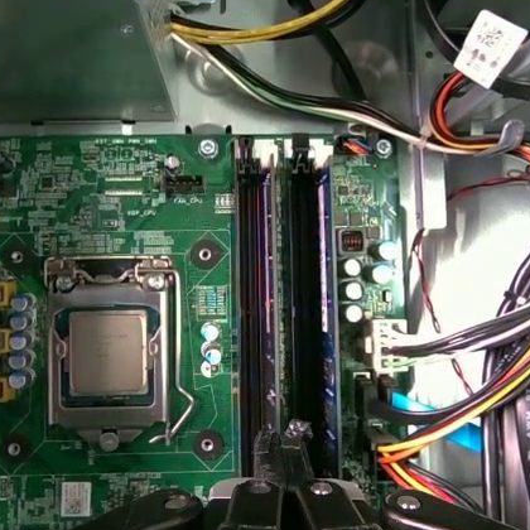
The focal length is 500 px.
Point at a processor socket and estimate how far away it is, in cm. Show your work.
Pixel: (106, 357)
Edges: (107, 311), (109, 396)
Apparent span = √((109 - 107)² + (396 - 311)²) = 85 px
Actual span ≈ 3.2 cm
Distance from the camera = focal length · actual span / apparent span = 500 · 3.2 / 85 = 18.8 cm
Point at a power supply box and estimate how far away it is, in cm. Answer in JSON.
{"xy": [0, 37], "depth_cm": 14.3}
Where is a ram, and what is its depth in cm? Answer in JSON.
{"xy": [326, 276], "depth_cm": 18.4}
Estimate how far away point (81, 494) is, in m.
0.193
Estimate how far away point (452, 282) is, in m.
0.220
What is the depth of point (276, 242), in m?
0.199
